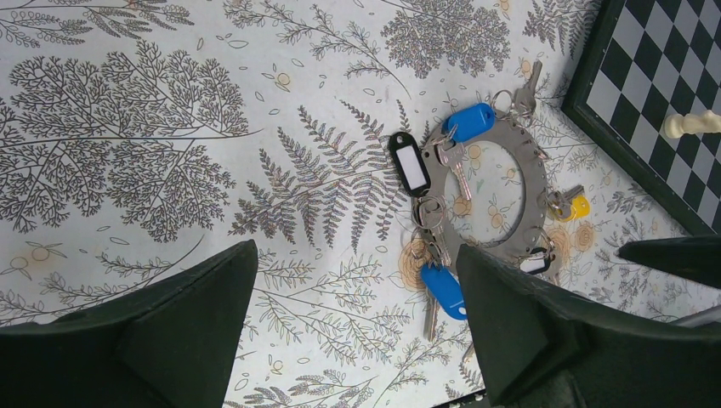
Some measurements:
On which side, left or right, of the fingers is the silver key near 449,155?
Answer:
Right.
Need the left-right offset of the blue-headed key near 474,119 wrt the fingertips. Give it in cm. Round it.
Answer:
Right by 9 cm.
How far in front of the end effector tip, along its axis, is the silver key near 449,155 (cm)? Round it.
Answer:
13 cm.
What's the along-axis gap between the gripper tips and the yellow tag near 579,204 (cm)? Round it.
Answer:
14 cm.
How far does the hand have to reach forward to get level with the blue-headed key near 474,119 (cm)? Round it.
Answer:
15 cm.
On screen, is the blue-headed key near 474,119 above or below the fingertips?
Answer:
Above.
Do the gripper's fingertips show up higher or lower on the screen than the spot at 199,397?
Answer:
Higher.
